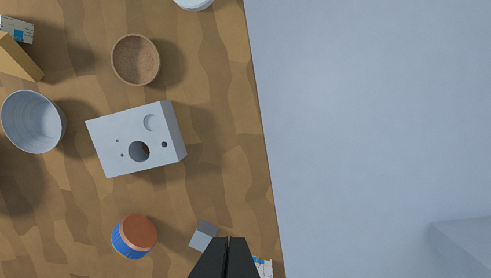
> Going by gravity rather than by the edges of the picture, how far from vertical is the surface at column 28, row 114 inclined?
38°
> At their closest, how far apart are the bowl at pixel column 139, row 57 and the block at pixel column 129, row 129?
3.6 cm
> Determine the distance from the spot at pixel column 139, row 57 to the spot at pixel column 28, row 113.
26.3 cm
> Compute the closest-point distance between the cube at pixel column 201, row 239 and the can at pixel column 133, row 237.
6.8 cm
